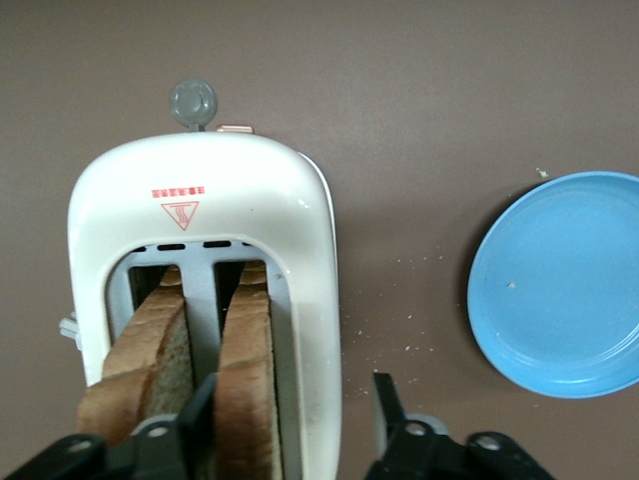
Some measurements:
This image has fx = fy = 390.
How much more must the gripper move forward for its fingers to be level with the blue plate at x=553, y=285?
7.1 in forward.
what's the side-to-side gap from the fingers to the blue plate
8.5 in to the right.
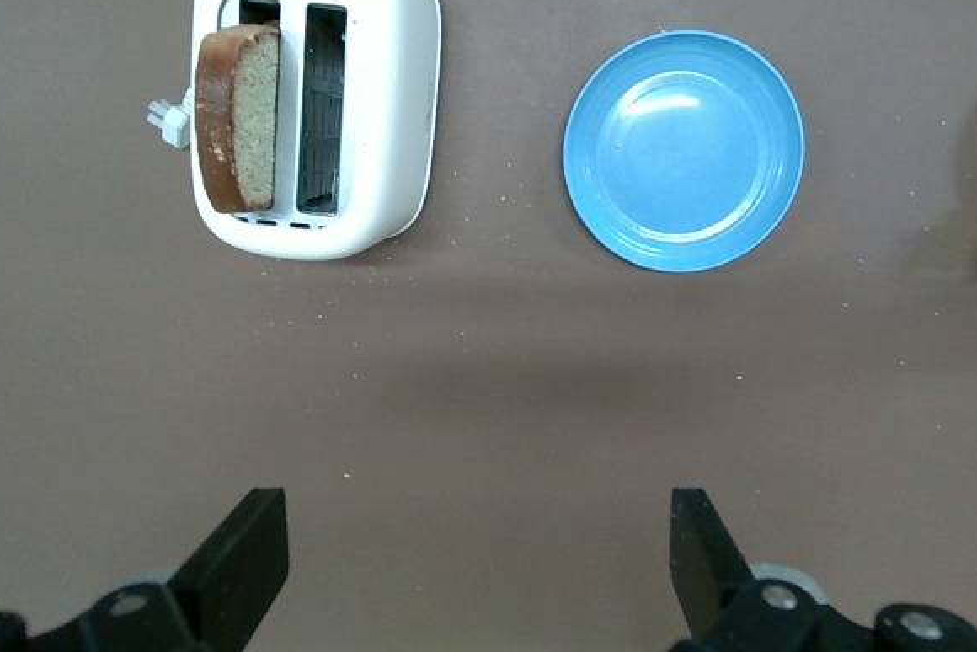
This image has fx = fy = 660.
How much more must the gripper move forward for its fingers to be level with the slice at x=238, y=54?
7.5 in forward.
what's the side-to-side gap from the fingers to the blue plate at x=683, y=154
5.8 in to the right.
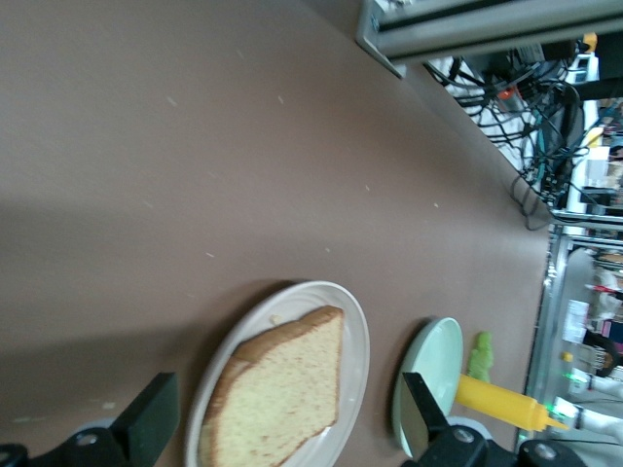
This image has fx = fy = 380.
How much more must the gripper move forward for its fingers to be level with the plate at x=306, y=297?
6.1 in forward.
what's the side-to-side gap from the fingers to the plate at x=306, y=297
0.1 in to the right.
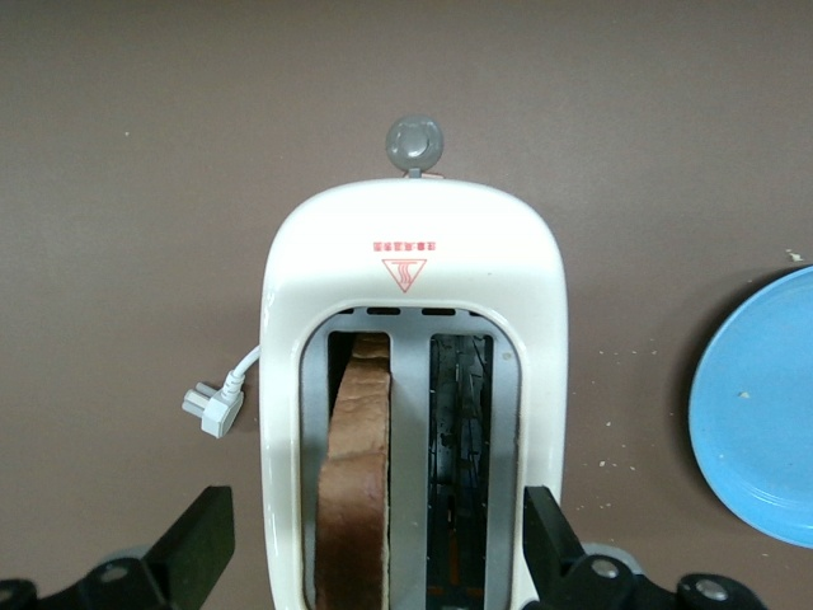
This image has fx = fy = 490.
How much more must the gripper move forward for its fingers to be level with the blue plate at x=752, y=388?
6.9 in forward.
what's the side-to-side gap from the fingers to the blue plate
9.8 in to the right.
